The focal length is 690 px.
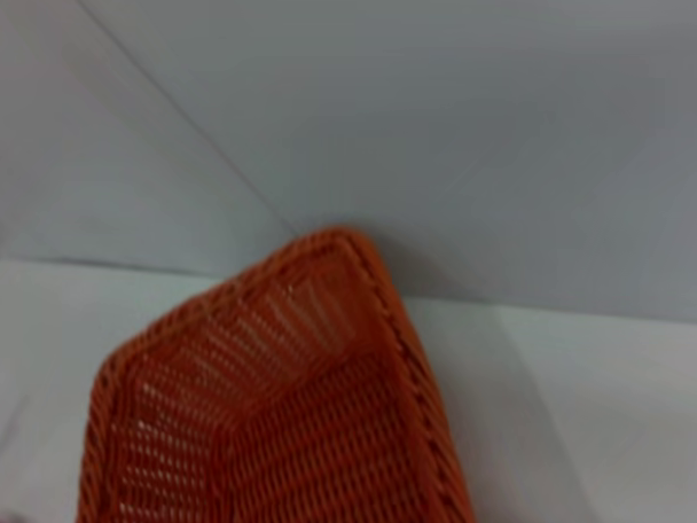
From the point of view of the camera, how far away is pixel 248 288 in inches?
17.41

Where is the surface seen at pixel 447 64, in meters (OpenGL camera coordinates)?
(0.039, 0.078, -0.275)

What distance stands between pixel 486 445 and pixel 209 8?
0.876 ft

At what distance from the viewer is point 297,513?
1.362 feet

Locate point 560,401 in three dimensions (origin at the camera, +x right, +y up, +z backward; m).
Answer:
(0.117, -0.078, -0.383)

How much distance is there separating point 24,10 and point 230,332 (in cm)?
21.9

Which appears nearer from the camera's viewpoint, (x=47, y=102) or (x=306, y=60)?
(x=306, y=60)

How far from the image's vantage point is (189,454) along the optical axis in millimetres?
471

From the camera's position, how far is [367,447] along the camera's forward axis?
0.415m

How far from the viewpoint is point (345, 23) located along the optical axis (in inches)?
10.96

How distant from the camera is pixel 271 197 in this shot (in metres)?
0.430

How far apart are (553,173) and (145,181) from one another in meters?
0.293

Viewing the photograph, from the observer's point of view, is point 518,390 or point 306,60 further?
point 518,390

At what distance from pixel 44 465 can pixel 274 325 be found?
271 mm

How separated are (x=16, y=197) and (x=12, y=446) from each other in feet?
0.722

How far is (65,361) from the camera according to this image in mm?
661

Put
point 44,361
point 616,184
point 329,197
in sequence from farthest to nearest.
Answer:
point 44,361
point 329,197
point 616,184

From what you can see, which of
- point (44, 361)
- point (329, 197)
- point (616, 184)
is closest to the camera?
point (616, 184)

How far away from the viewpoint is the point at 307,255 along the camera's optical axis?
0.422m

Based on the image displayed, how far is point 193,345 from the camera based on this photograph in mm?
464

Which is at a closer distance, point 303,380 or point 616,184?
point 616,184

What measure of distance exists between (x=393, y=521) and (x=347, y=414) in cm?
7.9

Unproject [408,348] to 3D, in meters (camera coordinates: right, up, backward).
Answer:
(0.030, -0.043, -0.346)
